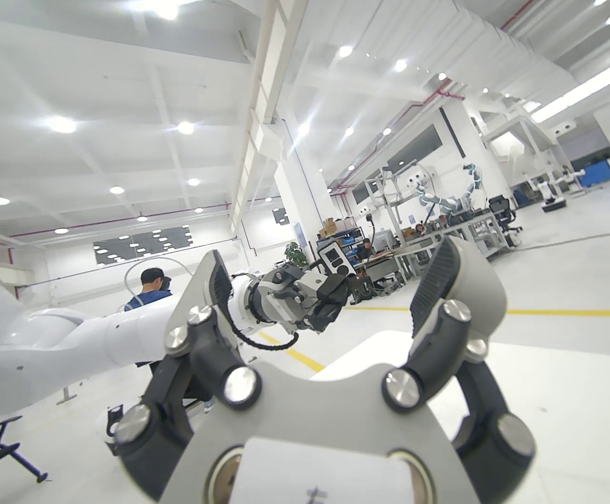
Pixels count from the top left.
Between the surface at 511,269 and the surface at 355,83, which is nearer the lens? surface at 511,269
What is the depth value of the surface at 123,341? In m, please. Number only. 0.31
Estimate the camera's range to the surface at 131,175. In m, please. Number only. 4.70
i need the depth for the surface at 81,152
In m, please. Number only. 3.88
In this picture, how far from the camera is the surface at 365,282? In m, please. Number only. 4.23
